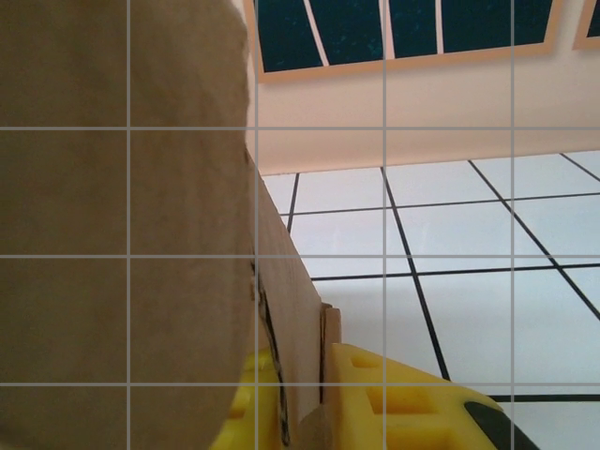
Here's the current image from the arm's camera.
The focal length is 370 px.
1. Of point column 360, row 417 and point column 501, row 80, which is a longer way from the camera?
That would be point column 501, row 80.
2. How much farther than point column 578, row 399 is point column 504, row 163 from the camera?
9.0 inches, approximately.
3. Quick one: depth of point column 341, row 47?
About 16.1 inches from the camera.
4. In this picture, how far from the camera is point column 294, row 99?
I'd say 17.4 inches.
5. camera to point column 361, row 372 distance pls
That's 2.9 inches.
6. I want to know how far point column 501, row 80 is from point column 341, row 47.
Roughly 7.3 inches in a straight line.
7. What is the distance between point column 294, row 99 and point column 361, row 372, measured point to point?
Roughly 16.2 inches in a straight line.
